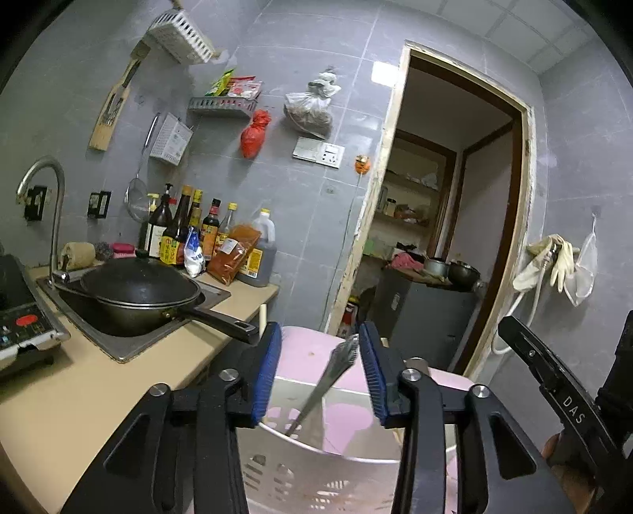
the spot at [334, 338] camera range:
523 millimetres.
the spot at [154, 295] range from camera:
385 millimetres.
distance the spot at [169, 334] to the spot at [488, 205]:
1772 millimetres.
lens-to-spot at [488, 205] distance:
1300 millimetres.
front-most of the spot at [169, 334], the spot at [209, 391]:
The spot at [209, 391].
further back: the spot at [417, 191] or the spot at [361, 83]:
The spot at [417, 191].
